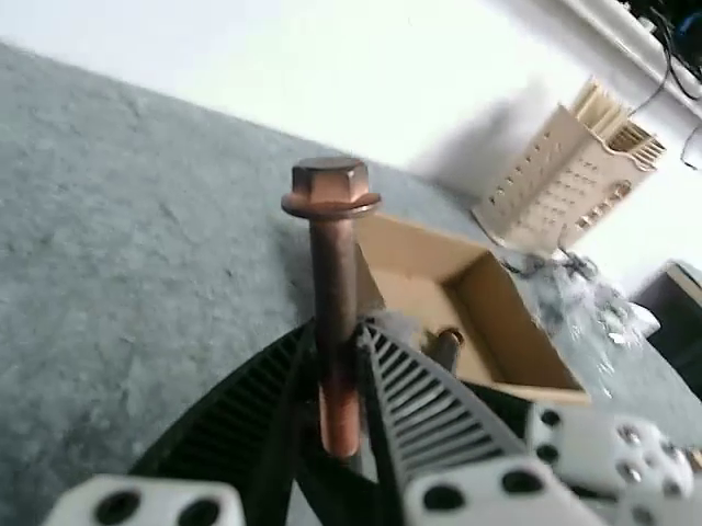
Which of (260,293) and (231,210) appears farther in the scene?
(231,210)

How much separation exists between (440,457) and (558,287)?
18.67 inches

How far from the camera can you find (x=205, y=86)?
43.1 centimetres

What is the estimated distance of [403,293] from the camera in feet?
1.271

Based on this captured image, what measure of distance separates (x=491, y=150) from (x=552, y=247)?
141 millimetres

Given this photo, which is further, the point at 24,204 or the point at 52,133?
the point at 52,133

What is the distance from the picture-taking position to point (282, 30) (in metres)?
0.423

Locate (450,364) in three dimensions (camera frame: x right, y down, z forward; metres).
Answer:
(0.066, 0.067, 0.327)

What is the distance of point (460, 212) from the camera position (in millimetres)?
596

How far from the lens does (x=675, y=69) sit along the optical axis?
58.4cm

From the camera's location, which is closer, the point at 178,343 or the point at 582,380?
the point at 178,343

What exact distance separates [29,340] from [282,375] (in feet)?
0.509

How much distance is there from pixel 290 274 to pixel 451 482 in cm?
26.8

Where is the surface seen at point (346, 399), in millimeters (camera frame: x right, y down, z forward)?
(-1, 32, 115)

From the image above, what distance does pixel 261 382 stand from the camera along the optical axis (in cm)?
10.6

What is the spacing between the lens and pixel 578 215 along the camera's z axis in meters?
0.564

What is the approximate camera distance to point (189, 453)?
87mm

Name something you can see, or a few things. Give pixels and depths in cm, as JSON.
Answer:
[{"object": "bolt", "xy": [332, 295], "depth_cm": 10.4}, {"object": "wall", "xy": [219, 66], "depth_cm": 42.4}]
